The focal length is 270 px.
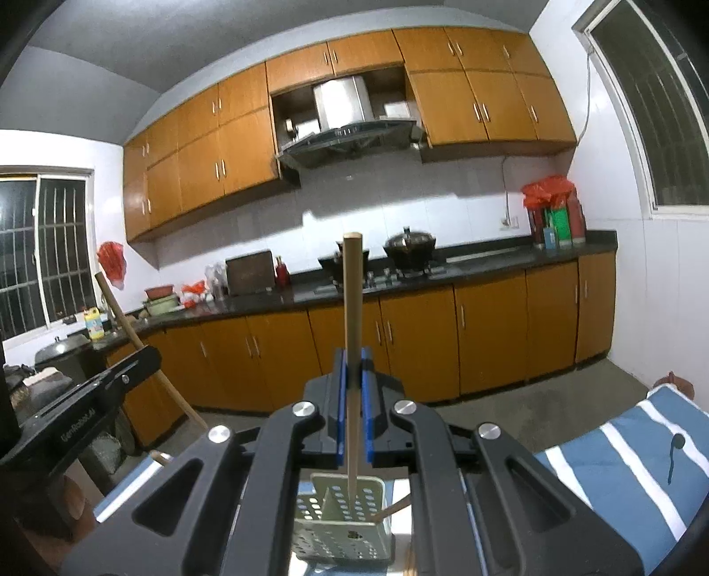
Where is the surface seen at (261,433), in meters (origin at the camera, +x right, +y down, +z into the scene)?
(-0.026, 0.041, 0.067)

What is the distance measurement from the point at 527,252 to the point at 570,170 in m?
0.802

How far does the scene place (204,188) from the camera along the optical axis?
1588mm

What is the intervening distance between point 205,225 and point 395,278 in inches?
66.09

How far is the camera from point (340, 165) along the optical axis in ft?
5.923

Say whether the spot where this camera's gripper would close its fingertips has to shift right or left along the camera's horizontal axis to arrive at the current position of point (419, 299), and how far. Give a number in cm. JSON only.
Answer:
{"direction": "right", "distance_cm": 33.0}

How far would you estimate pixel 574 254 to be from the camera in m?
1.143

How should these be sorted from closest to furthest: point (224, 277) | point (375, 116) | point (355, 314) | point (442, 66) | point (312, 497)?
point (355, 314), point (312, 497), point (442, 66), point (375, 116), point (224, 277)

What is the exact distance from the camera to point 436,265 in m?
1.642

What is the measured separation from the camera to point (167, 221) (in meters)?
1.701

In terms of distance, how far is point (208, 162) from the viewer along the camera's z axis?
154.8 cm

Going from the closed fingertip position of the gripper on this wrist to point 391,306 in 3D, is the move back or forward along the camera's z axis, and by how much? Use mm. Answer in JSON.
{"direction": "forward", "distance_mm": 1218}

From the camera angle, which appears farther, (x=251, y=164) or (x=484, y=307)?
(x=251, y=164)

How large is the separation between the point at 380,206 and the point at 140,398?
207.9 cm

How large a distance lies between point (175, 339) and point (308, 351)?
1.012 meters

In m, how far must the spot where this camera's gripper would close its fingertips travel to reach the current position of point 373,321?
1.257

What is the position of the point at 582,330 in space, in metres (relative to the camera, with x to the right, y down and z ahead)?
(1.392, 0.252, 1.195)

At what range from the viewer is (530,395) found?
48.99 inches

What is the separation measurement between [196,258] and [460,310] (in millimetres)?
2101

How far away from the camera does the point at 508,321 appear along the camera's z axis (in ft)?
4.169

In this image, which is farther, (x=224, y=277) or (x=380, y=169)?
(x=224, y=277)

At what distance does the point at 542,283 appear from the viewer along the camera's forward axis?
1203 mm

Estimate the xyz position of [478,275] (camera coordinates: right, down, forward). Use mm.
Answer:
(628, -66, 1253)

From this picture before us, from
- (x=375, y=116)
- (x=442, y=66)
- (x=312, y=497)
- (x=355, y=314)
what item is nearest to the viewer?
(x=355, y=314)

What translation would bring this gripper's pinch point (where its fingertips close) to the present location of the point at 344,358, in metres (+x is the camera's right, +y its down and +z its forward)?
(-0.004, -0.008, -0.019)

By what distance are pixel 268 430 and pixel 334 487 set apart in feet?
0.808
